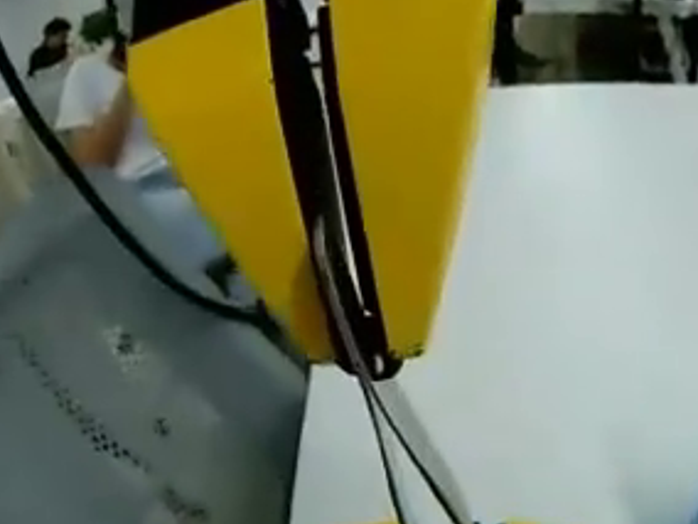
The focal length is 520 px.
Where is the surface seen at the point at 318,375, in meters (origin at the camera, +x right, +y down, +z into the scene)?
(-0.017, 0.058, 0.262)

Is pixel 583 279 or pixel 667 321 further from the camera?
pixel 583 279

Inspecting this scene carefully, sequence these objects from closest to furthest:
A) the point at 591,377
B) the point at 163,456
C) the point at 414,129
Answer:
the point at 414,129 < the point at 163,456 < the point at 591,377

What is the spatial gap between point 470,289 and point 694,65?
2258 mm

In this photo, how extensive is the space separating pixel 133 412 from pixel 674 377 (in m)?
0.251

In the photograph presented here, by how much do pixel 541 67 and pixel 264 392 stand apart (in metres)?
2.832

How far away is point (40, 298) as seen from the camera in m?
0.184

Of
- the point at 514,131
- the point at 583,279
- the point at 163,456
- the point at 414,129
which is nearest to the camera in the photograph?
the point at 414,129

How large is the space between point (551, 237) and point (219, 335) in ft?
0.737

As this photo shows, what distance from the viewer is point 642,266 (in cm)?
28.6

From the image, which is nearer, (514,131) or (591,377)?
(591,377)

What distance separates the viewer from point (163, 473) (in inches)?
7.95

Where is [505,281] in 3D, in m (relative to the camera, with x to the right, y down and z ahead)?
(0.093, 0.012, 0.300)

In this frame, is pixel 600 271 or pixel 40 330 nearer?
pixel 40 330

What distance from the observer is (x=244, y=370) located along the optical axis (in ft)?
0.800

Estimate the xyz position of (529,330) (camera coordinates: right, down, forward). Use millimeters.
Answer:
(96, 37, 262)

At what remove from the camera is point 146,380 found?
0.689 feet

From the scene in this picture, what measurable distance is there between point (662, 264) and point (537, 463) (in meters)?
0.171

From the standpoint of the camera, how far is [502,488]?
7.45 inches

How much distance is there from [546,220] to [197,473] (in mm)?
281

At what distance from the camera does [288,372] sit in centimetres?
26.1

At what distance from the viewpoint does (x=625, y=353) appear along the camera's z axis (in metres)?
0.233

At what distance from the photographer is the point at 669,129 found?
0.461m
